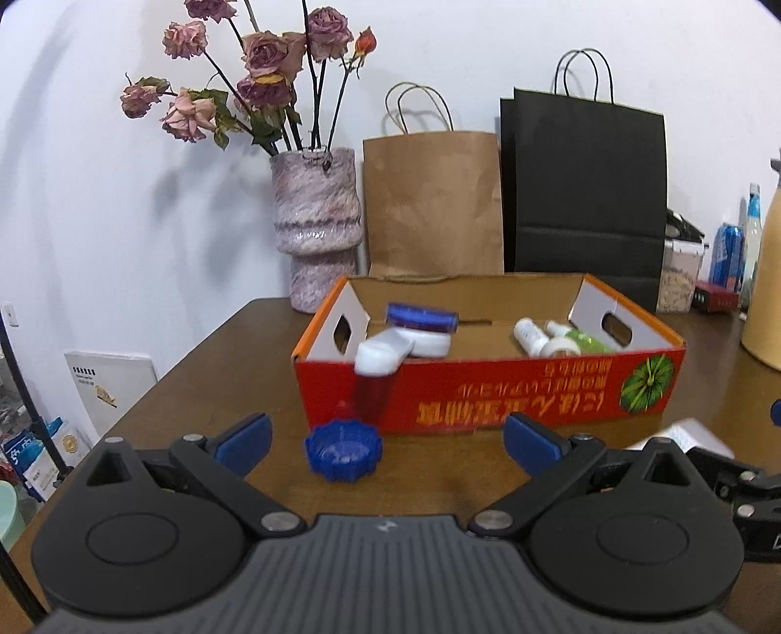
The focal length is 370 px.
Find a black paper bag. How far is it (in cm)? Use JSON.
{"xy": [588, 194], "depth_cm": 42.8}
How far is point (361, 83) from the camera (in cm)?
49.5
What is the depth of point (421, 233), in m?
0.52
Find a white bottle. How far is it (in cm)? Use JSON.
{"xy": [531, 336], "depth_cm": 37.0}
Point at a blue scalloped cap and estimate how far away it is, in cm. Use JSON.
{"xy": [342, 450], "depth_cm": 23.8}
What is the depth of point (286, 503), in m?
0.21
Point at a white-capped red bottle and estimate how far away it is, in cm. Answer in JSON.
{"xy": [378, 370], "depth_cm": 20.1}
